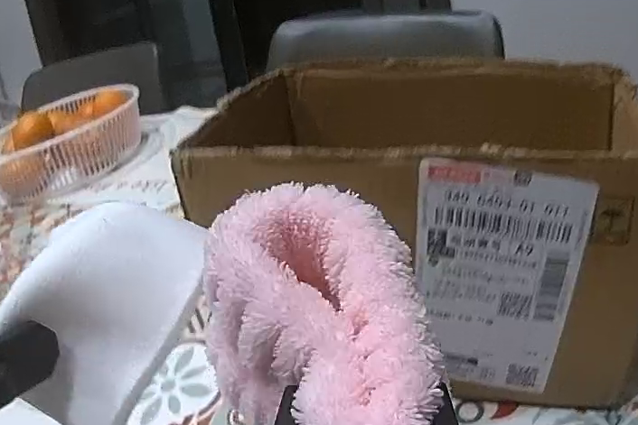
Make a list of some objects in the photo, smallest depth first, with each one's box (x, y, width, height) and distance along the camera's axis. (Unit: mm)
orange fruit: [9, 111, 46, 39], 660 mm
gray chair: [267, 11, 237, 58], 729 mm
gray chair: [22, 41, 144, 73], 882 mm

